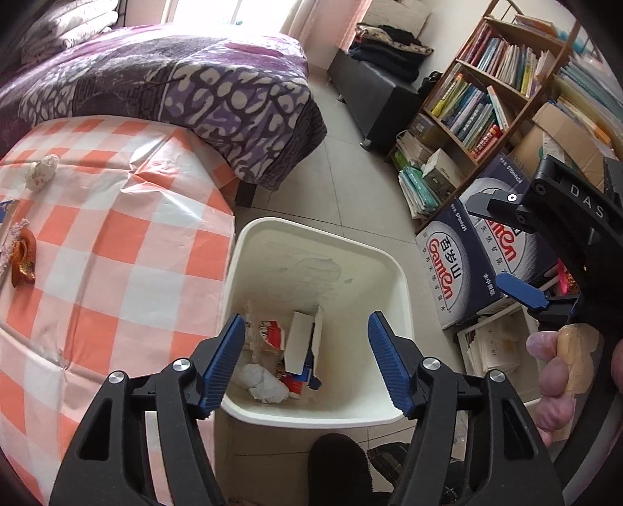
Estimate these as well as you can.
Seen from the camera, of the surface at <139, 287> and the surface at <495, 141> the further one is the surface at <495, 141>.
Of the surface at <171, 116> and the surface at <416, 70>, the camera is farther from the surface at <416, 70>.
The distance from the camera to the surface at <267, 155> is 43.0 cm.
Measured from the camera, the surface at <341, 311> is 42.4 cm away.
